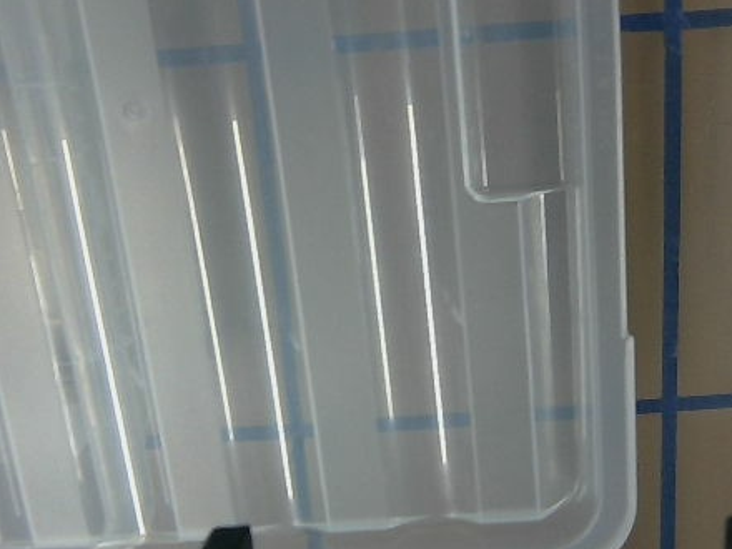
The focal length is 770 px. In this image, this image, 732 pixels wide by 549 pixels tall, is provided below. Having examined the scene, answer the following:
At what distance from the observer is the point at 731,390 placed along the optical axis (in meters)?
0.48

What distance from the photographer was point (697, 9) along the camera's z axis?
421 millimetres

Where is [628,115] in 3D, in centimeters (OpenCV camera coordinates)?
(15.3, -9.3, 44.0)

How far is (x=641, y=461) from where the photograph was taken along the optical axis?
0.50m

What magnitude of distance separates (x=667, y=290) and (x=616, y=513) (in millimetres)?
217

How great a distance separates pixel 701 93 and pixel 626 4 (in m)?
0.07

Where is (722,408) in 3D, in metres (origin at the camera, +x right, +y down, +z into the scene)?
(0.230, 0.087, 0.485)

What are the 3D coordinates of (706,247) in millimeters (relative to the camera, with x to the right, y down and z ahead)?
(207, -17, 457)

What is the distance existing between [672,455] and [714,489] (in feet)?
0.13

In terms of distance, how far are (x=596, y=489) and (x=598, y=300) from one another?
0.07m

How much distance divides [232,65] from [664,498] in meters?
0.39

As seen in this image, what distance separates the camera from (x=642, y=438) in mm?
495

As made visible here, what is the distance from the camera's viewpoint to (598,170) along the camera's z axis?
279 millimetres

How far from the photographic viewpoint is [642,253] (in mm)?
462

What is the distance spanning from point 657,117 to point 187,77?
26.3cm

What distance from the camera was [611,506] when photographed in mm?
287

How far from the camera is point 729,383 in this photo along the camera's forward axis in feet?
1.57

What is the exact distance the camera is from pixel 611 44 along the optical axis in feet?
0.88
